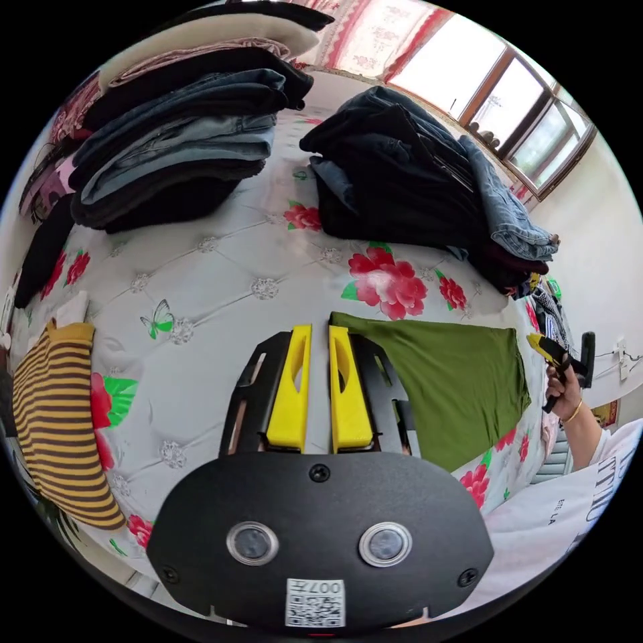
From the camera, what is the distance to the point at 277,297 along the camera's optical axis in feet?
0.835

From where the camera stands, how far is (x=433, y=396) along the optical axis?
0.250m

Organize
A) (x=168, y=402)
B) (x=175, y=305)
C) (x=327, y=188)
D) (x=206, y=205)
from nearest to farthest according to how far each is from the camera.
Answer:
(x=168, y=402)
(x=175, y=305)
(x=206, y=205)
(x=327, y=188)

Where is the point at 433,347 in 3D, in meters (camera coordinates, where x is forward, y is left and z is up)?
(0.282, -0.181, -0.034)

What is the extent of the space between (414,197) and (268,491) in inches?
15.35

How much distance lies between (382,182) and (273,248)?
0.698 feet

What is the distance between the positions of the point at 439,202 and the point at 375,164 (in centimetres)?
14.0

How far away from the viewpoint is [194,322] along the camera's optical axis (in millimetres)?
212

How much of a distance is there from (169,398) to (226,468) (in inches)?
8.18

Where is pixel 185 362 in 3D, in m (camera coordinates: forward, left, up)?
(0.192, 0.172, -0.043)

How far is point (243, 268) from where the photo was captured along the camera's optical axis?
258mm

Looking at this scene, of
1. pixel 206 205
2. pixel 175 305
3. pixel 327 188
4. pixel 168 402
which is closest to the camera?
pixel 168 402

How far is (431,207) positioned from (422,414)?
0.352 metres

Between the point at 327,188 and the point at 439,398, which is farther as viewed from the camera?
the point at 327,188

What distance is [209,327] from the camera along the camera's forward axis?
0.215 meters

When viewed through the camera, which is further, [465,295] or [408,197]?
[465,295]

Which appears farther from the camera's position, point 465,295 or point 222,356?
point 465,295

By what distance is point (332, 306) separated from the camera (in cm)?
27.1

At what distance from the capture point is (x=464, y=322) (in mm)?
339

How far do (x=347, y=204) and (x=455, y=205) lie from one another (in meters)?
0.218

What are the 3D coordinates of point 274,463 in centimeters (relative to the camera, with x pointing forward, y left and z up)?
(4.7, 1.5, -4.1)

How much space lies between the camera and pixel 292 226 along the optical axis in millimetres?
312

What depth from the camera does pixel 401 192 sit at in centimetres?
25.5
